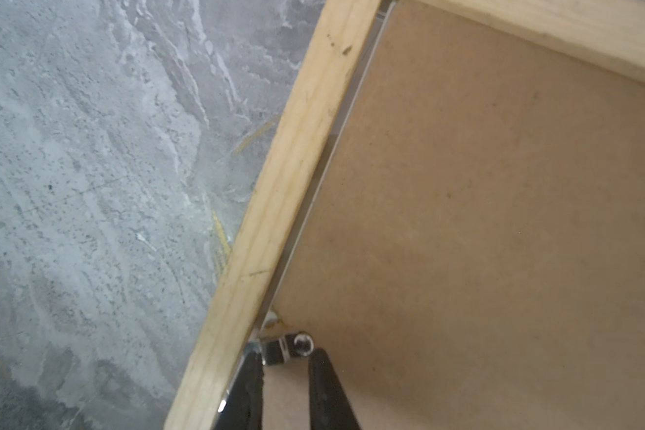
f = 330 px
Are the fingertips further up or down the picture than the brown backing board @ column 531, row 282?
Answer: down
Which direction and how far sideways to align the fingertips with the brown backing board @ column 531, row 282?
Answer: 7.1 cm right
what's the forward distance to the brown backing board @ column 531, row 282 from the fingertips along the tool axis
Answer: 0.9 cm
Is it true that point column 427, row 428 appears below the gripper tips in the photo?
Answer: yes
